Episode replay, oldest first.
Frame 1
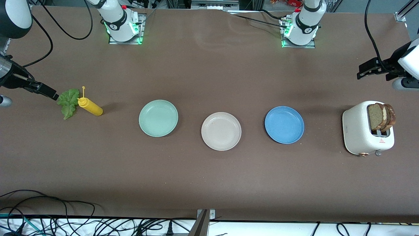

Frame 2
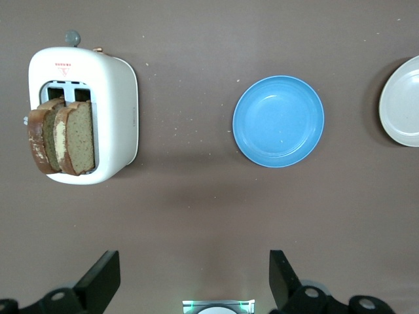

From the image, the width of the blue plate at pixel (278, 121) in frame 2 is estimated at 199 millimetres.
